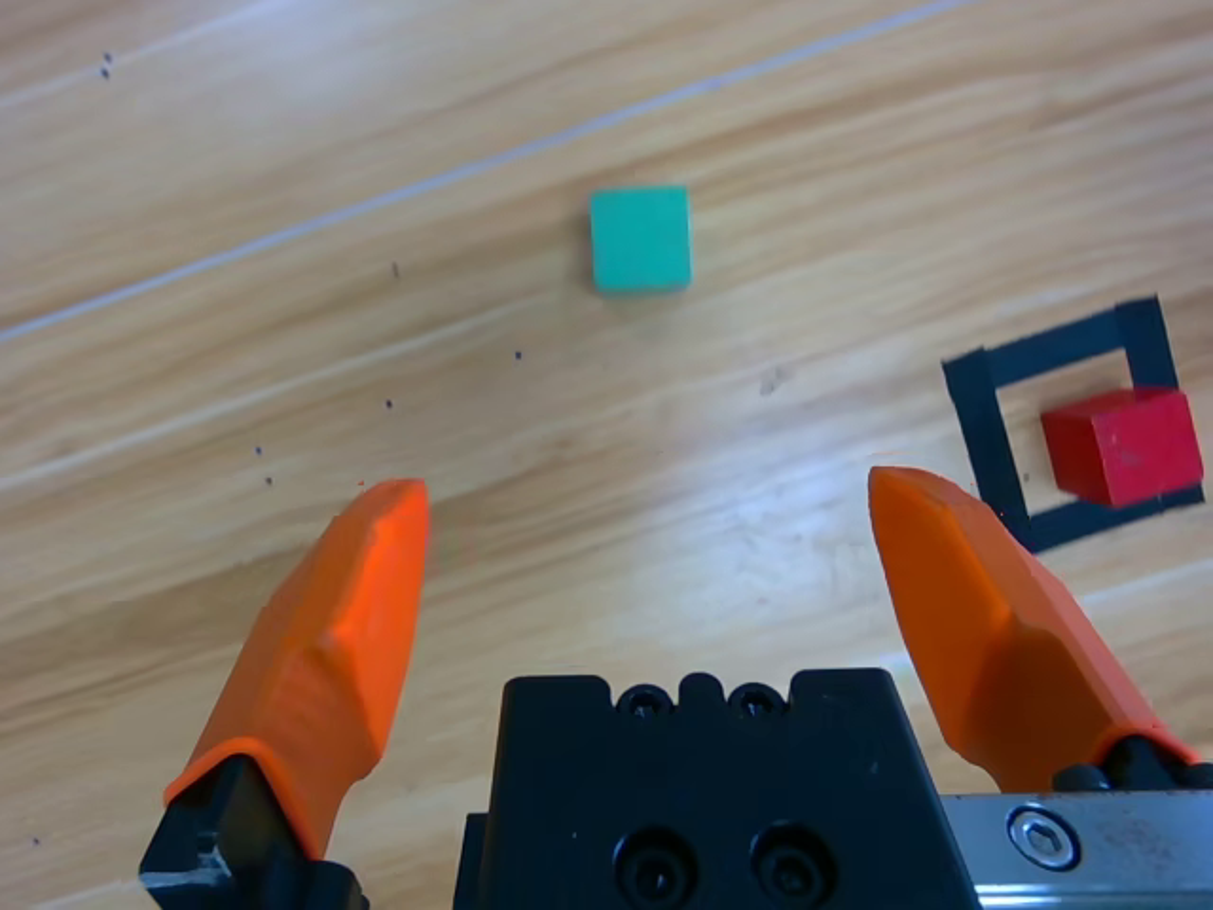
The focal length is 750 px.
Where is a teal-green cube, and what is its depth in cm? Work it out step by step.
Location: (639, 239)
Edge pixels: (639, 186), (643, 290)
Span in pixels = sqrt((643 - 639)^2 + (290 - 186)^2) = 104 px
Real span: about 4.2 cm
Distance = focal length * real span / span in pixels = 750 * 4.2 / 104 = 30.3 cm
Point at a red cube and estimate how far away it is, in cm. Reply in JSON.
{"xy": [1122, 446], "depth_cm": 31.0}
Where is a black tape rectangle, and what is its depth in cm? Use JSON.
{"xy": [984, 435], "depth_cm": 35.1}
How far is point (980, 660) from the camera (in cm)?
9.9
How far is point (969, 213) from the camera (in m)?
0.340
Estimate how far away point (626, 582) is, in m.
0.365
